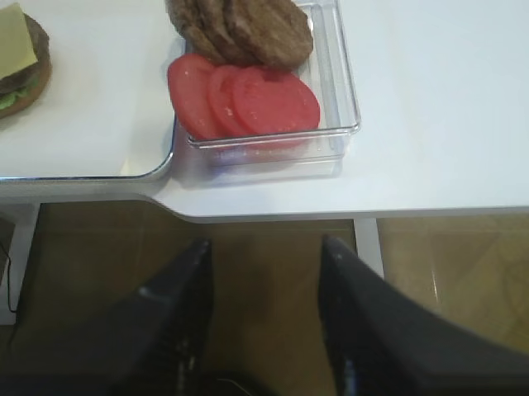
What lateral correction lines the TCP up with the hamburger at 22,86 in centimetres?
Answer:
Compared with the fingertips, the hamburger at 22,86 sits off to the side by 21.4 cm left.
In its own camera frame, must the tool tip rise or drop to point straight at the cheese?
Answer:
In the gripper's camera frame, the direction toward the cheese is up.
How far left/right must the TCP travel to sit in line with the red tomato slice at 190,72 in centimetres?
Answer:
The left-right offset of the red tomato slice at 190,72 with respect to the end effector is 5.8 cm left.
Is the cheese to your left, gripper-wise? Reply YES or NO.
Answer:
YES
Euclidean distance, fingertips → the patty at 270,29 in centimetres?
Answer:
The straight-line distance between the gripper tips and the patty at 270,29 is 29.0 cm.
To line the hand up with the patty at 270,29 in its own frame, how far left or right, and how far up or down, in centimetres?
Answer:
In the tool frame, pointing the fingers straight at the patty at 270,29 calls for a shift of 0.5 cm right and 7.1 cm up.
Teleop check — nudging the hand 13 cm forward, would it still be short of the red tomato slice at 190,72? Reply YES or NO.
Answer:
YES
